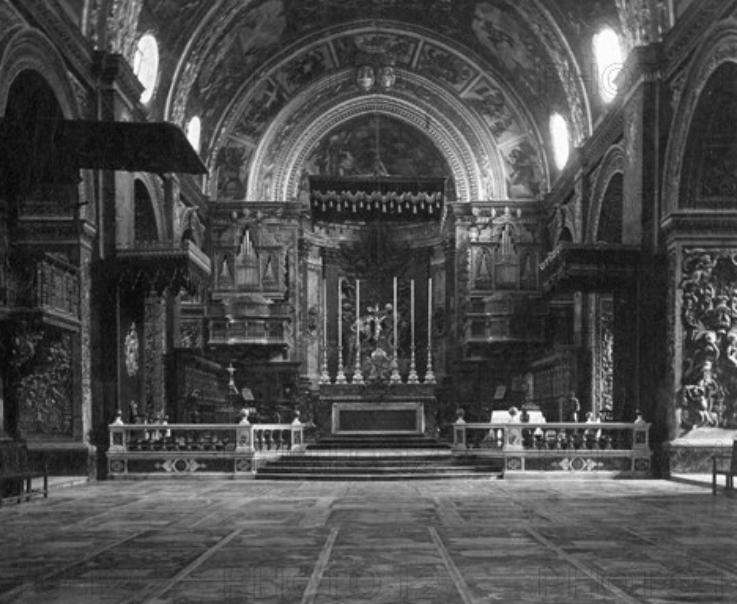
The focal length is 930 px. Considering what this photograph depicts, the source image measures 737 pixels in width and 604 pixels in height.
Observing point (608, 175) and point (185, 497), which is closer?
point (185, 497)

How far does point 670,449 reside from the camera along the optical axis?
15674 mm

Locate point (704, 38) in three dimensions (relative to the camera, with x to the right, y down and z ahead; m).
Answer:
(5.32, -4.17, 14.71)

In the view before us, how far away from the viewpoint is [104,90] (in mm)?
17196

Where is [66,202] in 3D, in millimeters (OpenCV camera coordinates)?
(-5135, -1701, 15896)

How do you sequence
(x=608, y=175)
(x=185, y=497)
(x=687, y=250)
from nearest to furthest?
1. (x=185, y=497)
2. (x=687, y=250)
3. (x=608, y=175)

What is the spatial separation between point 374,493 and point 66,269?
6.48 m

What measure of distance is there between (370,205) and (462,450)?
8980 millimetres

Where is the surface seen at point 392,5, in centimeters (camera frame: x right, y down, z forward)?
(66, -805, 2535)

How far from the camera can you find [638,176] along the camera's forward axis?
667 inches

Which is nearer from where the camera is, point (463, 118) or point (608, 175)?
point (608, 175)

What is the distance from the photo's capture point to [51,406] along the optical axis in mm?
15655

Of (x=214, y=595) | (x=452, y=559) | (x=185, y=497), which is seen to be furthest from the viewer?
(x=185, y=497)

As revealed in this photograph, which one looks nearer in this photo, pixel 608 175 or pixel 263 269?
pixel 608 175

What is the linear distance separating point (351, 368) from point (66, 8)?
15.3m

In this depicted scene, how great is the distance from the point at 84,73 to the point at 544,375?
1420 cm

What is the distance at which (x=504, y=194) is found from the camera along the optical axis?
27484 millimetres

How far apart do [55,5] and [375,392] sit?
12.0m

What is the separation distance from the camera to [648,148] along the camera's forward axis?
16.8 metres

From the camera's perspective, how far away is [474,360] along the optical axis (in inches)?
1053

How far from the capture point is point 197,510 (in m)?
10.7

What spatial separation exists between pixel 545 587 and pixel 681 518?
435 centimetres

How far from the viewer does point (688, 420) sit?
15618 millimetres
